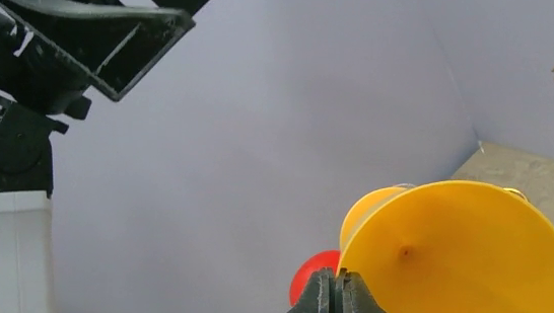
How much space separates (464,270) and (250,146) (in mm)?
655

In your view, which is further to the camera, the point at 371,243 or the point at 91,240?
the point at 91,240

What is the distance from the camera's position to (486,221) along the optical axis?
5.66 inches

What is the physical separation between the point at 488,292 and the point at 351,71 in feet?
2.363

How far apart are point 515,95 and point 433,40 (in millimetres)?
202

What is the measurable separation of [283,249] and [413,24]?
51.4 cm

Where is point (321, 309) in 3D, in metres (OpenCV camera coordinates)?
(0.010, 0.033, 0.094)

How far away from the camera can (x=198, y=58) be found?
0.735 m

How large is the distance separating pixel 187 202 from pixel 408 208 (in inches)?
25.99

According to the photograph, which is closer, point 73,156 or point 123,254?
point 73,156

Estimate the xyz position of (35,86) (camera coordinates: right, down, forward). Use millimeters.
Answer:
(-203, -58, 411)

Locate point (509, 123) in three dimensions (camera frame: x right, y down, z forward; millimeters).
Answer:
(480, -71, 856)

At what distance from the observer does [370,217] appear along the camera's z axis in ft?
0.485

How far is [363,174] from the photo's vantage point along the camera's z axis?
2.937 ft

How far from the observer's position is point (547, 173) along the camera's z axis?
0.793 metres

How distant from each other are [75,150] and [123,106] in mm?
94

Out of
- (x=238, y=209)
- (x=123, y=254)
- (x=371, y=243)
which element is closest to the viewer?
(x=371, y=243)

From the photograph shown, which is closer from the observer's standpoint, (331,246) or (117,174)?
(117,174)

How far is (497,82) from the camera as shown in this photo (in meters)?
0.815

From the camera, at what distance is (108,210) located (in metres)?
0.738

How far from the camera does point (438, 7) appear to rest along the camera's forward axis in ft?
2.702

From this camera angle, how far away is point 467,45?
822 millimetres

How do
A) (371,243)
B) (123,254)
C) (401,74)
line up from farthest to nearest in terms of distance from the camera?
(401,74)
(123,254)
(371,243)
